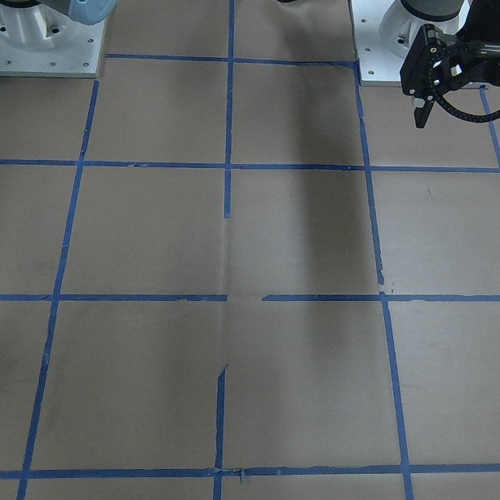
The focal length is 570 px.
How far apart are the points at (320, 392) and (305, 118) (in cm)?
48.7
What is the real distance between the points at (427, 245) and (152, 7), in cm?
72.1
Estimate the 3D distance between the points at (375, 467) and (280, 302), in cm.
25.8
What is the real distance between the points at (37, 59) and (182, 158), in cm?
34.6
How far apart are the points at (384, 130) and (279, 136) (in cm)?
19.2
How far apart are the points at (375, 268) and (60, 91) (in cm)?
64.6
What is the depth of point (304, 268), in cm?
88.1
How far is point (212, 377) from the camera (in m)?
0.796
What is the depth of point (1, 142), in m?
0.974
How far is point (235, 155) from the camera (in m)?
0.985
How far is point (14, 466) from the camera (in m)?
0.724
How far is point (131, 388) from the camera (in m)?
0.781
